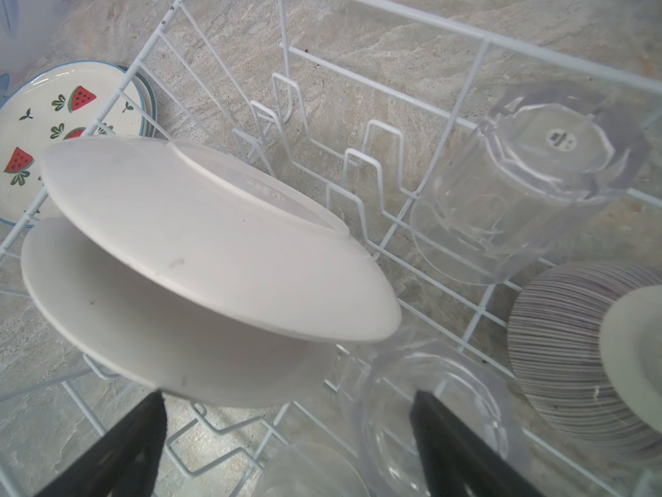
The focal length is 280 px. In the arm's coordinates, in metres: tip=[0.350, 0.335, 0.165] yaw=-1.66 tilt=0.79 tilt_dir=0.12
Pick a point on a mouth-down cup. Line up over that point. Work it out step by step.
Mouth-down cup: pixel (528, 181)
Where the gripper would land: (297, 395)
Error right in the picture ≈ 0.109 m
Error up in the picture ≈ 0.085 m
Picture right, in the arm's axes = (cos(yaw), sin(yaw)) = (cos(-1.66), sin(-1.66)) = (-0.089, -0.996)
Picture up, in the arm's axes = (-sin(yaw), cos(yaw)) = (0.996, -0.089)
Move = error right × picture right + error up × picture up = 0.109 × (-0.089, -0.996) + 0.085 × (0.996, -0.089) = (0.075, -0.116) m
New position = tip + move = (0.350, 0.335) + (0.075, -0.116) = (0.425, 0.219) m
Distance to move = √(0.075² + (-0.116)²) = 0.138 m
Lined up before moving (within 0.02 m)? 0.138 ≥ 0.02, so no
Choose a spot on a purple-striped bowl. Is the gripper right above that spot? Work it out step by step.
Purple-striped bowl: pixel (566, 344)
Where the gripper would land: (297, 395)
Error right in the picture ≈ 0.139 m
Error up in the picture ≈ 0.017 m
Picture right, in the arm's axes = (cos(yaw), sin(yaw)) = (cos(-1.66), sin(-1.66)) = (-0.089, -0.996)
Picture up, in the arm's axes = (-sin(yaw), cos(yaw)) = (0.996, -0.089)
Move = error right × picture right + error up × picture up = 0.139 × (-0.089, -0.996) + 0.017 × (0.996, -0.089) = (0.005, -0.140) m
New position = tip + move = (0.350, 0.335) + (0.005, -0.140) = (0.355, 0.195) m
Distance to move = √(0.005² + (-0.140)²) = 0.140 m
Lined up (within 0.02 m)? 0.140 ≥ 0.02, so no
